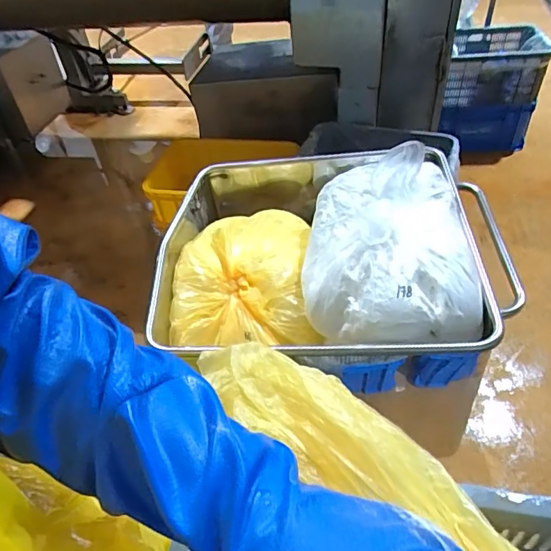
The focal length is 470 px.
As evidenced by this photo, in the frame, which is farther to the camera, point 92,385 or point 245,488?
point 92,385

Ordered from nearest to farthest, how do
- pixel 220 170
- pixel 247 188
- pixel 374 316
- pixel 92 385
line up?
pixel 92 385, pixel 374 316, pixel 220 170, pixel 247 188

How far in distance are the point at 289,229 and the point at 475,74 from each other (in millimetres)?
1794

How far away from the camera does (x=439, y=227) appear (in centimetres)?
100.9

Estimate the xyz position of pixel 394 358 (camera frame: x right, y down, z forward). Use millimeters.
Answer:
(289, 203, 1138)

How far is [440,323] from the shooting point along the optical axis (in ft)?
2.893

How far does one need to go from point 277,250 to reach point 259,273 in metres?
0.085

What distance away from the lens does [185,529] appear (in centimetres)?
23.8

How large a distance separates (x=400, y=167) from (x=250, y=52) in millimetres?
1783

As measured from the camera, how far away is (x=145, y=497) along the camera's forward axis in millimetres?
253

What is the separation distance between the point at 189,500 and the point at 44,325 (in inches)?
5.56

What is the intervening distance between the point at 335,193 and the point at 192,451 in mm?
929

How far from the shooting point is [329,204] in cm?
111.5

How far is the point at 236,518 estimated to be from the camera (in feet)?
0.775

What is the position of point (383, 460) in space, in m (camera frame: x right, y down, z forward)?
(0.084, 0.143, 0.363)

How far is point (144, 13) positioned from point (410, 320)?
2070 mm

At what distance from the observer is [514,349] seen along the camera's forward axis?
5.694 ft

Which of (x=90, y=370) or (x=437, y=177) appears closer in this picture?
(x=90, y=370)

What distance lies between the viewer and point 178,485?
0.250m

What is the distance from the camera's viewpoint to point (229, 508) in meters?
0.240

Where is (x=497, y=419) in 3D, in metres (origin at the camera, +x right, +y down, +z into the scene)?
(0.775, 0.505, 1.635)

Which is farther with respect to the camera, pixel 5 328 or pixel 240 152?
pixel 240 152

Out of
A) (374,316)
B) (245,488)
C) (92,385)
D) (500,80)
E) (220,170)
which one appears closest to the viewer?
(245,488)
